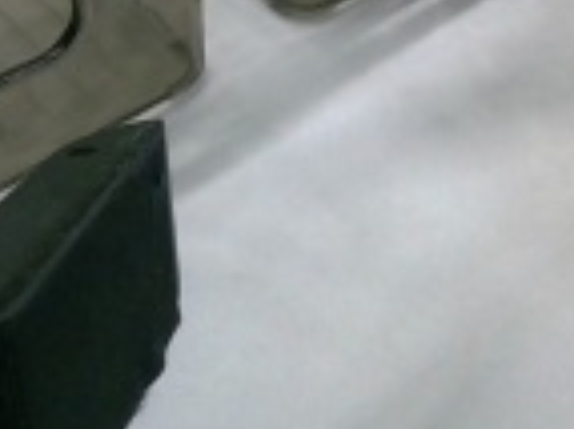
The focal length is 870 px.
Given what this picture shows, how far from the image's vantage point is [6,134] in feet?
0.611

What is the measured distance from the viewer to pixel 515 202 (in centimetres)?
20.0

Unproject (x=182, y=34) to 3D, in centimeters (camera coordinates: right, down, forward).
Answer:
(-2.3, -4.2, 20.4)

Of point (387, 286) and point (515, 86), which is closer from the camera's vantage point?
point (387, 286)

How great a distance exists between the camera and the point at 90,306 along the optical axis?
0.079m

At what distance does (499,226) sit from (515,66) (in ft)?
0.183

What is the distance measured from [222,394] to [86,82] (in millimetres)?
72

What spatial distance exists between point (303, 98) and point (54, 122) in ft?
0.194

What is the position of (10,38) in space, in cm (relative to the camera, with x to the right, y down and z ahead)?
(-5.9, -3.9, 19.7)

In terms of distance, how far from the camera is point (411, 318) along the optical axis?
0.594 ft

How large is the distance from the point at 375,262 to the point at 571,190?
5.3 cm

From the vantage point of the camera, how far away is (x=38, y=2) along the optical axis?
0.635ft

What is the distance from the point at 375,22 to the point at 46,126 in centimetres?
9.3

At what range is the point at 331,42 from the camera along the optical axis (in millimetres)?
232

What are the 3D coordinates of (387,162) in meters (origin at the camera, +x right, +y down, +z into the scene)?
(0.024, -0.012, 0.206)

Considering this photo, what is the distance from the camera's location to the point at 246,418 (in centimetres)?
16.8

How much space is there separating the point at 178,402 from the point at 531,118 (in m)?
0.111

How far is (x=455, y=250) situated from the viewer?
0.191 metres

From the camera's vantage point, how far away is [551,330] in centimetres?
17.9
